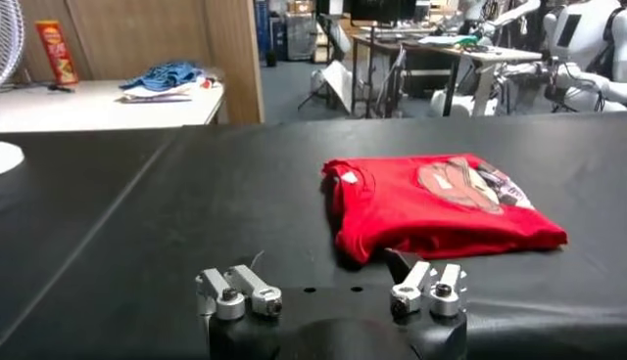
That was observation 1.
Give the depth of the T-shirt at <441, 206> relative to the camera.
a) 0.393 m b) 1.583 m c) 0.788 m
a
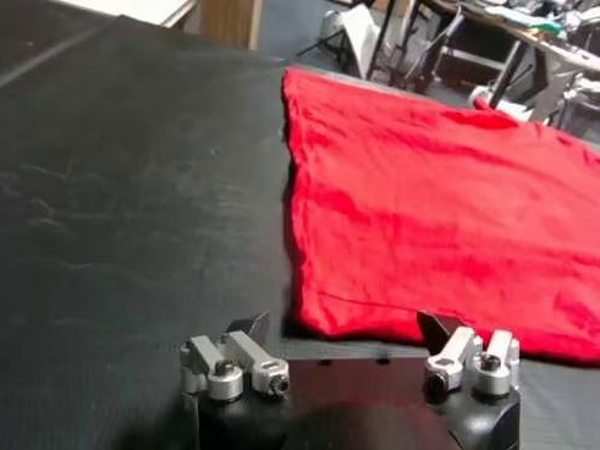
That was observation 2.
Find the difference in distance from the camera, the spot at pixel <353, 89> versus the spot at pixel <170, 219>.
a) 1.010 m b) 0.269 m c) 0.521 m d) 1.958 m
b
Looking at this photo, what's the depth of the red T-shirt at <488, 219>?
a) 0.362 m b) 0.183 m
a
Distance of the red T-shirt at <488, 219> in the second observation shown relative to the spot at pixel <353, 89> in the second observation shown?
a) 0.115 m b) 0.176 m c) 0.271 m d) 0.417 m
c
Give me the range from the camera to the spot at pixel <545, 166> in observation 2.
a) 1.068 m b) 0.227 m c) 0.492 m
c
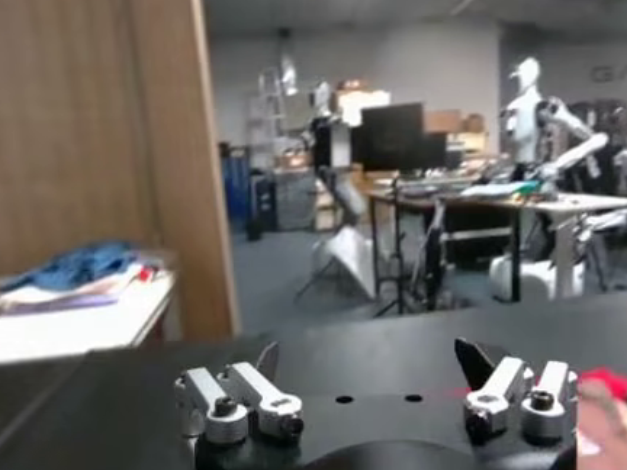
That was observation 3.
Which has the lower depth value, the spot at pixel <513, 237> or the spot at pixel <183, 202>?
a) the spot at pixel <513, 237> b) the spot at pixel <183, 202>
b
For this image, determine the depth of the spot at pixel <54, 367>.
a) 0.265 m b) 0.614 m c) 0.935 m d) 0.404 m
b
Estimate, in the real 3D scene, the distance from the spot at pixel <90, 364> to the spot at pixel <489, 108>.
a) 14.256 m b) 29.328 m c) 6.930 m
c
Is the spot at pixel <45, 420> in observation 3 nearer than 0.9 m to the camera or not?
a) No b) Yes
b
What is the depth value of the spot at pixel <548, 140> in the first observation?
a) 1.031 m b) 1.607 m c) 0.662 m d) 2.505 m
c
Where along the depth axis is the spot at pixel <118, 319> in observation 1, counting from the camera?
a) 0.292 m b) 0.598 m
a
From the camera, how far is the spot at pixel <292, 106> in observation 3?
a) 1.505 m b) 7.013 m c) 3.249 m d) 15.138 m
b
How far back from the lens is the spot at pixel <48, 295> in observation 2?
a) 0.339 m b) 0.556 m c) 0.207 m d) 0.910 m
c
